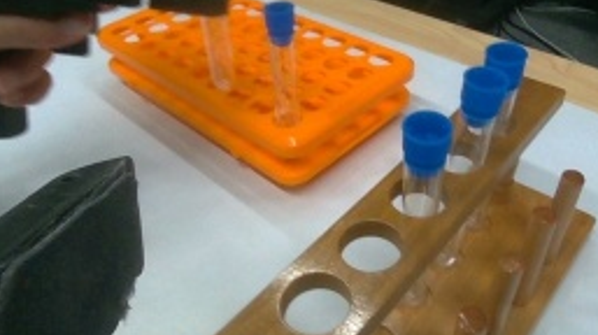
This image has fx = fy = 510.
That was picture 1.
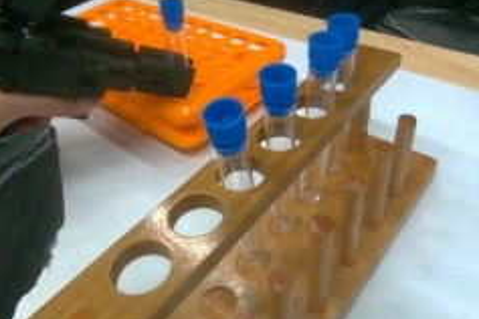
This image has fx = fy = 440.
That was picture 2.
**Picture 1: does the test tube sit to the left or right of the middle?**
Right

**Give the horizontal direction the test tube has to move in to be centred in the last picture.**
Left

